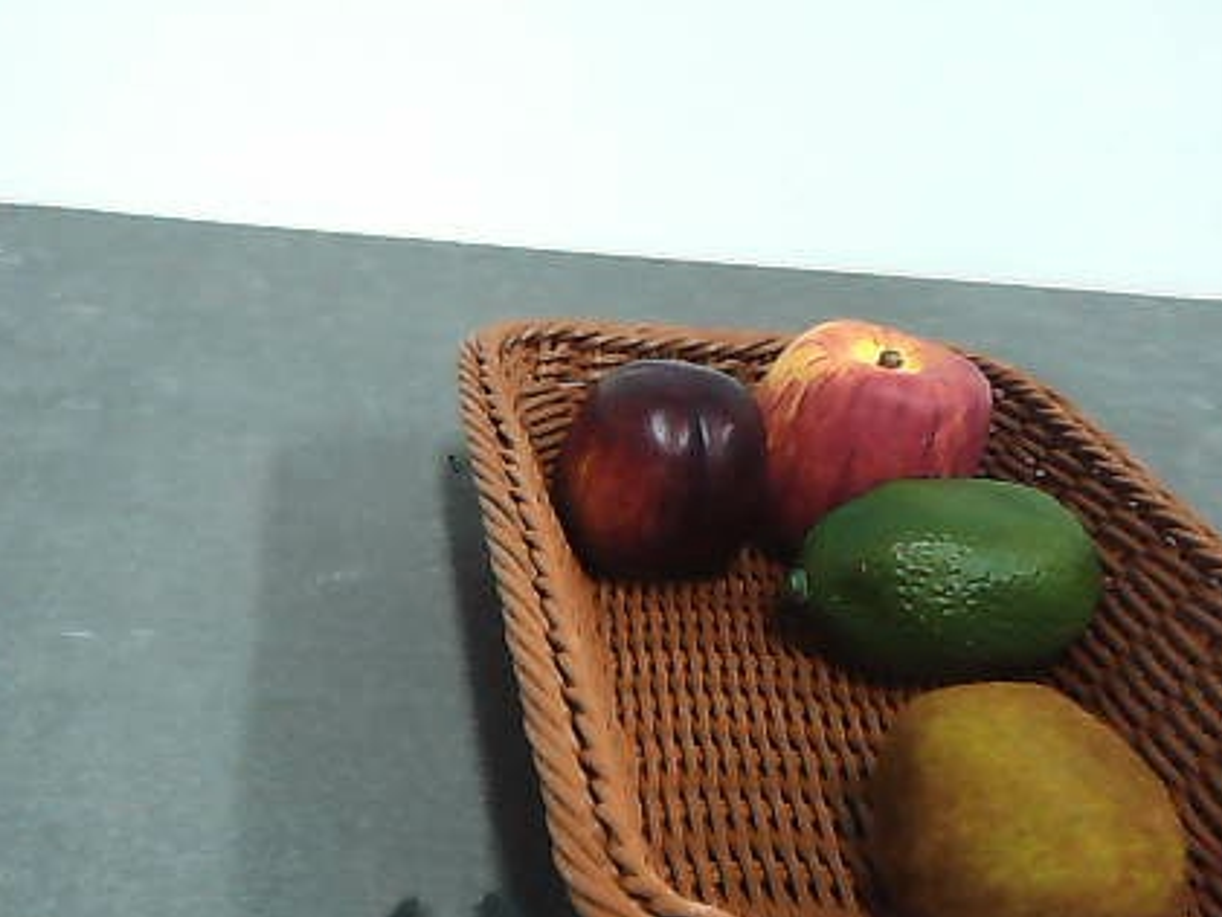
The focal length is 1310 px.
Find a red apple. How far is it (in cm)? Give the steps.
Position in the image: (872, 422)
Edge pixels: (763, 446), (979, 370)
Size in the image = √((979 − 763)² + (446 − 370)²) = 229 px
Actual size ≈ 6.6 cm
Depth = focal length × actual size ÷ size in the image = 1310 × 6.6 ÷ 229 = 37.8 cm
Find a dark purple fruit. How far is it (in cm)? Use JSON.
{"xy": [657, 462], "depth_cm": 37.0}
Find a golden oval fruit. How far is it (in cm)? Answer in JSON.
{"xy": [1031, 819], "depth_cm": 25.3}
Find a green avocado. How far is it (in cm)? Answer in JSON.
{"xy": [947, 576], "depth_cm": 33.9}
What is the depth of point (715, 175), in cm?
70.8
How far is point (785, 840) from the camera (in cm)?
30.6
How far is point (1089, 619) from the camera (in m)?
0.351
